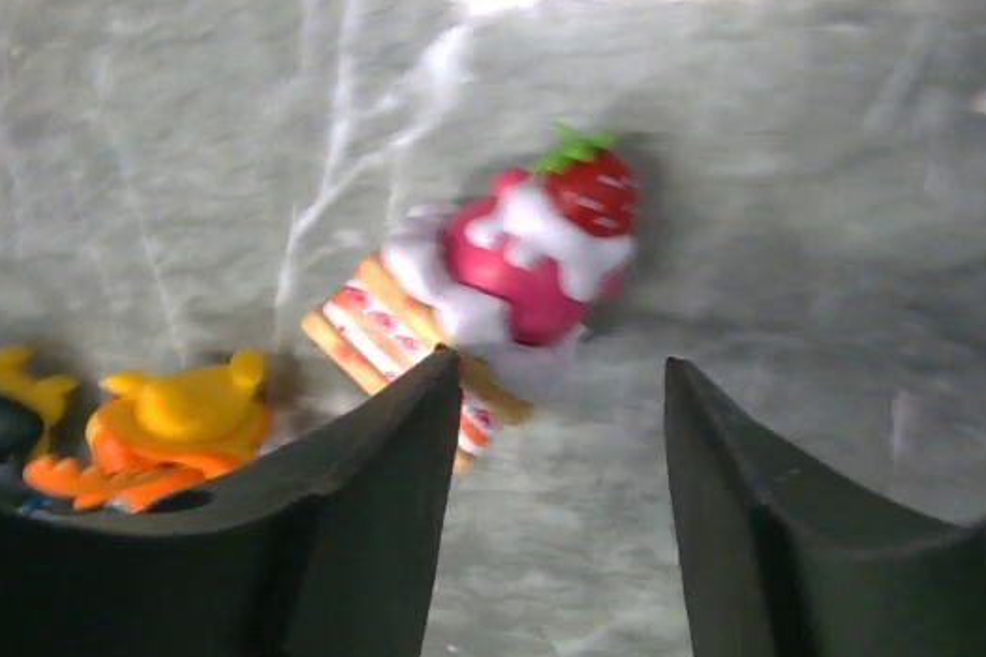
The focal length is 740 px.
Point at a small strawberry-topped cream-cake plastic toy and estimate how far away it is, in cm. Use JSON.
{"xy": [494, 278], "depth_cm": 15.3}
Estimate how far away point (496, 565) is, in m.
0.22
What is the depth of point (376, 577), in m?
0.09
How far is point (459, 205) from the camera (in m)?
0.19
